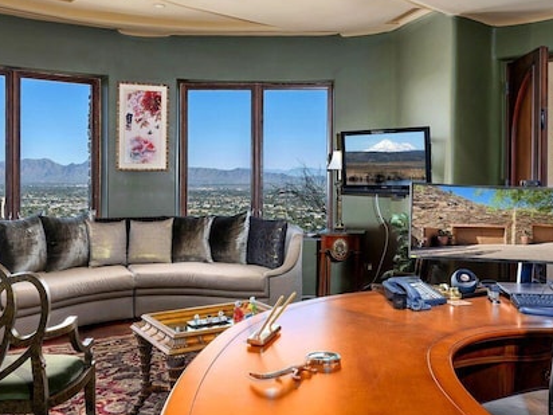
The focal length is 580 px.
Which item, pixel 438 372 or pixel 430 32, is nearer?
pixel 438 372

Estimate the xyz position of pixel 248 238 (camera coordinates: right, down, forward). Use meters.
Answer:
(-0.27, 0.29, 5.61)

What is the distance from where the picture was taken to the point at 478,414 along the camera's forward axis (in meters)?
1.38

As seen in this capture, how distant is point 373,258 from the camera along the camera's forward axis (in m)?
5.95

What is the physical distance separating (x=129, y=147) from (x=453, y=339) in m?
4.59

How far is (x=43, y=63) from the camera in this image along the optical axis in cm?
553

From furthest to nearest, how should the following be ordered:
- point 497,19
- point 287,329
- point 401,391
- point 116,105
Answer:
point 116,105
point 497,19
point 287,329
point 401,391

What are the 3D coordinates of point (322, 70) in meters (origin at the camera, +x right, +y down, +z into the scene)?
(0.50, -1.47, 6.14)

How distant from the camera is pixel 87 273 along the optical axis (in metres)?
4.97

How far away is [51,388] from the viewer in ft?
7.92

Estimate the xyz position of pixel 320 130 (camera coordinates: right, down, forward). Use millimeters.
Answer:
(474, -834, 6270)

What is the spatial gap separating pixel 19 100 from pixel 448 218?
14.3 ft

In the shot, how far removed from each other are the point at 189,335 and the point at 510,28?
13.0ft

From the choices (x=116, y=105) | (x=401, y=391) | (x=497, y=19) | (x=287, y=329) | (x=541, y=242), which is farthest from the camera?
(x=116, y=105)

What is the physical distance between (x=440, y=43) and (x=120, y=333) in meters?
3.67

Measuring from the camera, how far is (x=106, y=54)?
5.83m

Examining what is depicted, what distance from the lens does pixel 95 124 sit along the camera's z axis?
593cm

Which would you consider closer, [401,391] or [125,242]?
[401,391]

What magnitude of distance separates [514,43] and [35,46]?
442cm

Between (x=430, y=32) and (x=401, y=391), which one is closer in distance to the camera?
(x=401, y=391)

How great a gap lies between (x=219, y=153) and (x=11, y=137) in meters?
2.05

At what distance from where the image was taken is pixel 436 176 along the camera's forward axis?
5121 millimetres

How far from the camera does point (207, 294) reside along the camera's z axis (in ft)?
16.8
